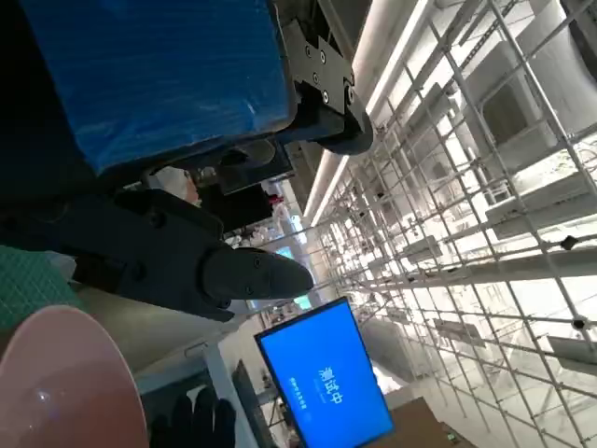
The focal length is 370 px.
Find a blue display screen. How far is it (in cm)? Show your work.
Pixel: (326, 393)
Edges: (284, 400), (370, 362)
Size in pixels = √((370 - 284)² + (400 - 362)²) = 94 px
Actual size ≈ 30.9 cm
Distance from the camera = focal length × actual size / size in pixels = 370 × 30.9 / 94 = 121.6 cm
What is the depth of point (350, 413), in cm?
120.0
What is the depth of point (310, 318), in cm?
118.0
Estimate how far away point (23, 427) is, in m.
0.315
